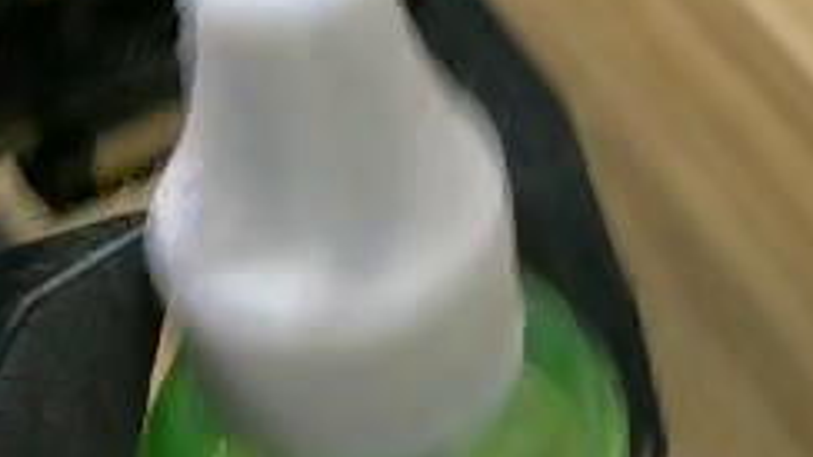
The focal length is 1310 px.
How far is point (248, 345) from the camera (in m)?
0.086
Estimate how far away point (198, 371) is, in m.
0.090
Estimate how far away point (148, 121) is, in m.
0.153
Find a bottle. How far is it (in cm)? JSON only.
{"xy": [384, 431], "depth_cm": 9.1}
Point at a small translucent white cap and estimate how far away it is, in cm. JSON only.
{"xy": [334, 221], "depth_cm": 8.3}
